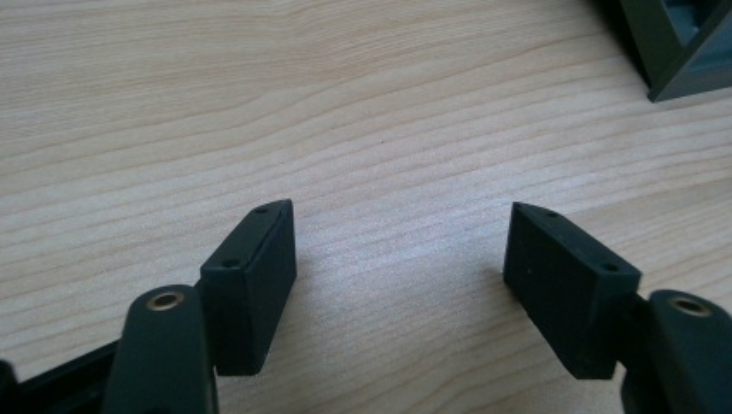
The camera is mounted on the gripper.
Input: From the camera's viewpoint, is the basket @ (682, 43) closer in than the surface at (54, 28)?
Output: yes
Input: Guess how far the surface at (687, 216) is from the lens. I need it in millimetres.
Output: 119 millimetres
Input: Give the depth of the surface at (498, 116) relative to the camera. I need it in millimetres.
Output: 139 millimetres
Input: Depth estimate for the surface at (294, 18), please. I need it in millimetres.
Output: 167 millimetres
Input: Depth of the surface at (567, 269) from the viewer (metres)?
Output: 0.069 metres
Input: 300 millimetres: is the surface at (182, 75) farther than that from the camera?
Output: no
